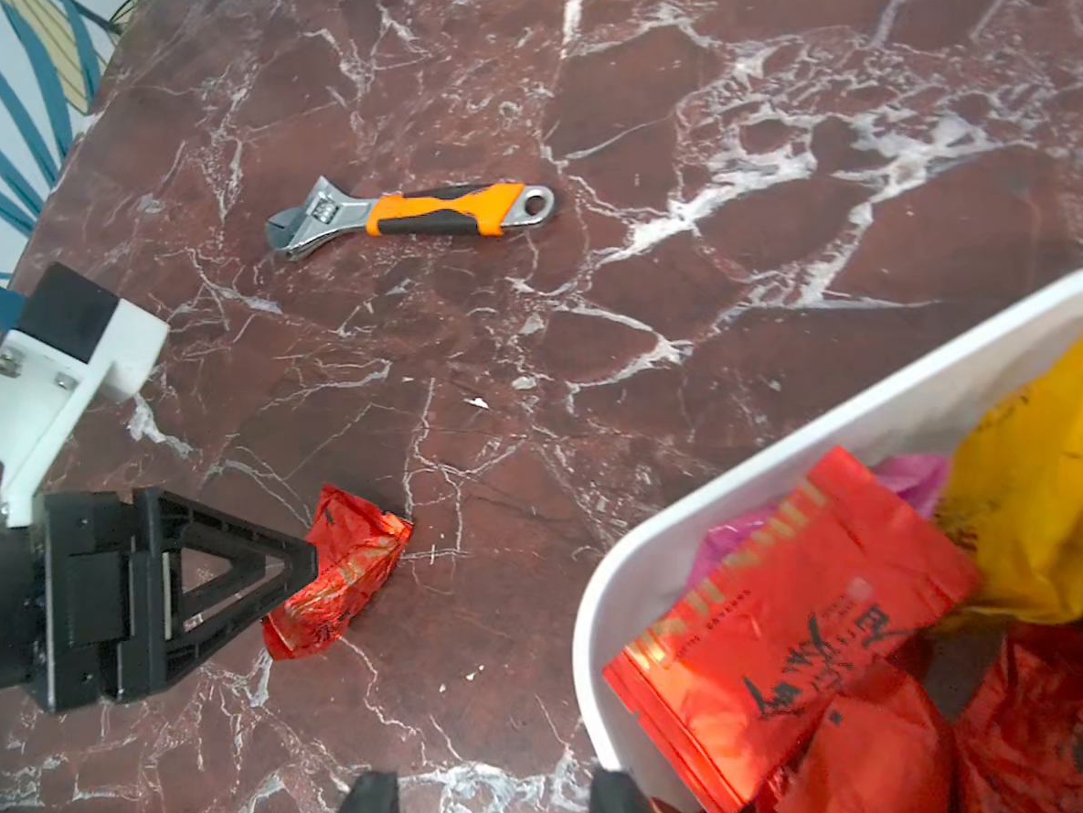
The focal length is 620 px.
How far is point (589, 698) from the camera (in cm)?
20.9
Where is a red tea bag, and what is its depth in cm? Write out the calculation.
Position in the image: (847, 574)
Edge pixels: (660, 749), (912, 510)
Span in the image = sqrt((912 - 660)**2 + (749 - 510)**2) = 347 px
Physical span ~ 10.5 cm
Depth = focal length * physical span / span in the image = 620 * 10.5 / 347 = 18.8 cm
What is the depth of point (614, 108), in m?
0.359
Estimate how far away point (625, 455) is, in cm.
29.7
